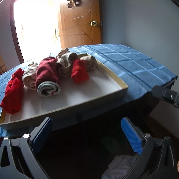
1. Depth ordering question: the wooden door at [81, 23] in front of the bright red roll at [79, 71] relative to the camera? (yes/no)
No.
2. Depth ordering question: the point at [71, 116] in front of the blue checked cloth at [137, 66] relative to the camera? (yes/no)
Yes.
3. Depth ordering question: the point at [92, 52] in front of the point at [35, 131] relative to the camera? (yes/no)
No.
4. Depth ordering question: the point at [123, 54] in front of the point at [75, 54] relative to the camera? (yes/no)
No.
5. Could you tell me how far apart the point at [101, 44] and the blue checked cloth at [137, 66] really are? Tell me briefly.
Close to 398mm.
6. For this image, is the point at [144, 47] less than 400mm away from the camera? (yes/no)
No.
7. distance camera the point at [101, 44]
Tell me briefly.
About 567mm from the camera.
